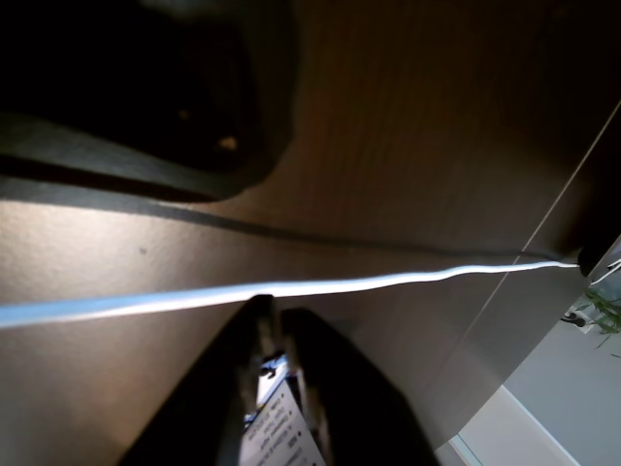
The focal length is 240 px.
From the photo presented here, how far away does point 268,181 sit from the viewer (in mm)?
93

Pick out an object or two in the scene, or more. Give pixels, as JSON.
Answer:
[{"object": "cable", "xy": [290, 285]}]
